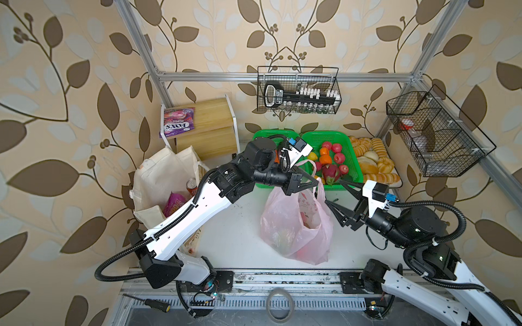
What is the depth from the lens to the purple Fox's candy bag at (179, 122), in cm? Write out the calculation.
Real size: about 12.6 cm
Edges: (163, 122), (195, 122)
Size in pixels = 195 - 163 = 32 px
Focal length: about 200 px
Distance from the camera = focal length * real size / size in pixels = 200 * 12.6 / 32 = 78.8 cm
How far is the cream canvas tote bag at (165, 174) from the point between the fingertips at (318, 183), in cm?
61.6
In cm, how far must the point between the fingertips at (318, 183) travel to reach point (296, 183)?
9.5
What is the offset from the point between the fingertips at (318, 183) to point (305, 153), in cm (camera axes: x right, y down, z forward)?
-4.4, -8.4, -4.4
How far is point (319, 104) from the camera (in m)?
0.88
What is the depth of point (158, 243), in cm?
39.5
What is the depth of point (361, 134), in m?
1.20
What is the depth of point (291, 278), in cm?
76.4
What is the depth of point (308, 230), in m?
0.64
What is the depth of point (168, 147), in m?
0.81
